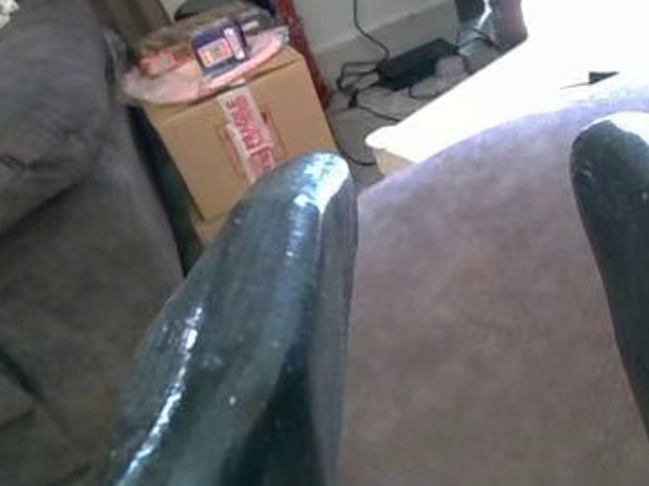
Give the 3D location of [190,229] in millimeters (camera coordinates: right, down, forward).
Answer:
(-192, -20, 1077)

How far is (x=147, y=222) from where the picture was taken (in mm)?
861

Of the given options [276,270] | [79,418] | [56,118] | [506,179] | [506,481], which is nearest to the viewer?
[276,270]

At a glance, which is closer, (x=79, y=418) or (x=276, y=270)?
(x=276, y=270)

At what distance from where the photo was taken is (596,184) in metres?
0.092

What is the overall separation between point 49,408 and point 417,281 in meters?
0.705

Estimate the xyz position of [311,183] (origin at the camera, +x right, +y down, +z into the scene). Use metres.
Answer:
(-0.001, -0.007, 0.080)

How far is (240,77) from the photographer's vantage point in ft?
3.207

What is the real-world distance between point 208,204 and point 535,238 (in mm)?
739

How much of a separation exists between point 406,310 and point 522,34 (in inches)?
29.41

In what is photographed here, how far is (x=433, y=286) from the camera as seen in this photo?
1.158ft

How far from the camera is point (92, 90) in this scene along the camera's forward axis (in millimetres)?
824

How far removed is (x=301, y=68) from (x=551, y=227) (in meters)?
0.691

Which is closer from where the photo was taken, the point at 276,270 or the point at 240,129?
the point at 276,270

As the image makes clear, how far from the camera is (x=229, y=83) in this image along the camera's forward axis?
97.4cm

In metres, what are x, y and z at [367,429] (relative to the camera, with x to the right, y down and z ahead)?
(0.021, 0.087, 0.340)

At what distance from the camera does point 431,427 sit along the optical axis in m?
0.324

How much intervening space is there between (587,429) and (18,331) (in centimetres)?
72.3

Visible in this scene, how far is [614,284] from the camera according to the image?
0.089 m

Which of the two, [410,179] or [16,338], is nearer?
[410,179]

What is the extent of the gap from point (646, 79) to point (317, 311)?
1.454 feet

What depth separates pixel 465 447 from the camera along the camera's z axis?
31.7 cm

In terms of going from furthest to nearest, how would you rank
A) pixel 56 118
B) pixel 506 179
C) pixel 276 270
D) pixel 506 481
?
pixel 56 118
pixel 506 179
pixel 506 481
pixel 276 270
